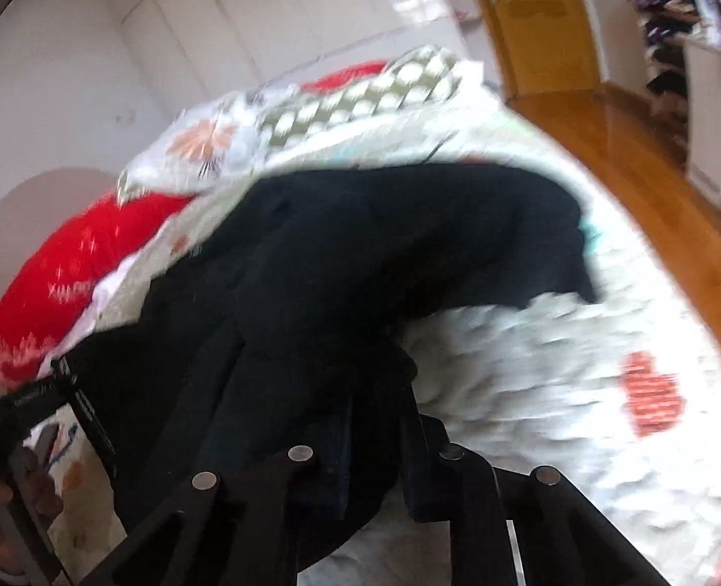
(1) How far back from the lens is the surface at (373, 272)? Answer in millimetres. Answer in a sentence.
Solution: The estimated depth of the surface at (373, 272) from the camera is 154 mm.
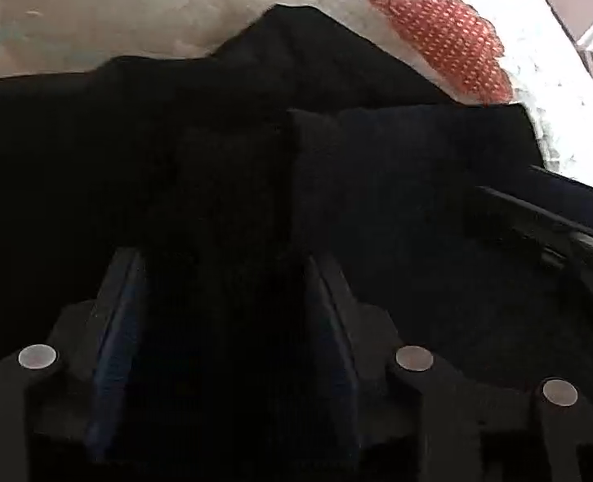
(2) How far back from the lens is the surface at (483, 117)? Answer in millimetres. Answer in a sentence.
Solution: The estimated depth of the surface at (483, 117) from the camera is 202 mm.
